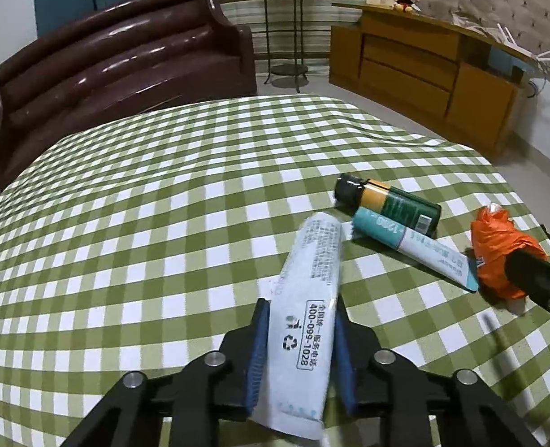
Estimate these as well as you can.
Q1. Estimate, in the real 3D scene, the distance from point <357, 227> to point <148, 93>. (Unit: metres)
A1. The vector from point <357, 227> to point <148, 93> has a length of 1.51m.

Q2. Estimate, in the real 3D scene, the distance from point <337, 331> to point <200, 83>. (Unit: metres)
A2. The vector from point <337, 331> to point <200, 83> has a length of 1.63m.

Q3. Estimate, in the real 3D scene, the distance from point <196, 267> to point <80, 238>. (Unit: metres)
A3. The vector from point <196, 267> to point <80, 238> has a length of 0.11m.

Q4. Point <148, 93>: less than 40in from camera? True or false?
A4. false

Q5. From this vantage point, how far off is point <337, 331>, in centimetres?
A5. The range from the camera to point <337, 331> is 10cm.

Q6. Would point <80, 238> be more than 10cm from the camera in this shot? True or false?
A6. true

